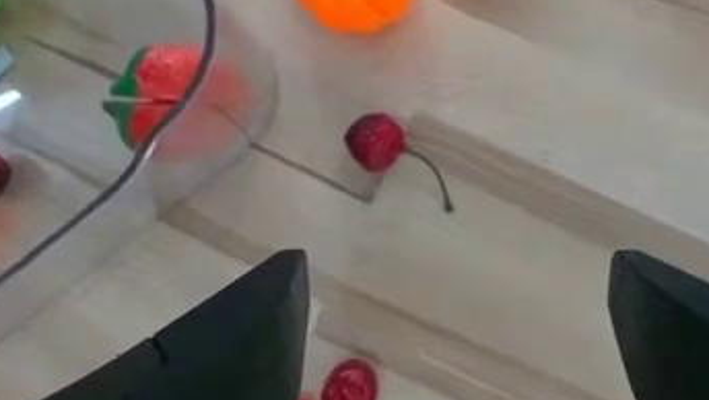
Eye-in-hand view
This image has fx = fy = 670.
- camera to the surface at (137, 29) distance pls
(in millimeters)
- I'd estimate 293 mm.
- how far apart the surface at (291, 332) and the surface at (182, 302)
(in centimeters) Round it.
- It's about 20 cm.
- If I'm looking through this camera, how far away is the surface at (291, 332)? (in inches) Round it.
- That's 4 in.
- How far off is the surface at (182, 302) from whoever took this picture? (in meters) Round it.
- About 0.29 m.
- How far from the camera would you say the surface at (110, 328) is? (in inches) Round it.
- I'd say 11 in.
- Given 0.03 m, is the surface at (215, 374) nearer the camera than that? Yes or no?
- No
